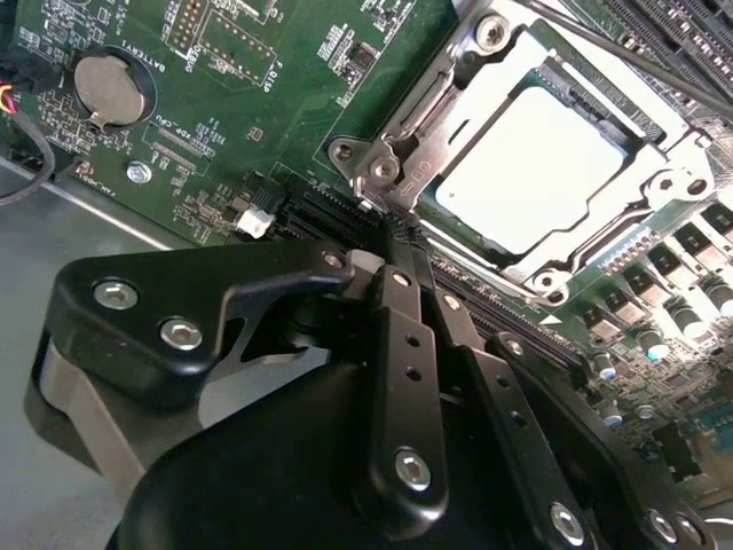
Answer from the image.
Camera distance of pixel (x=648, y=134)?
131 millimeters
Camera distance of pixel (x=628, y=155)?
129 millimeters
Camera distance of pixel (x=649, y=243)?
151 millimeters
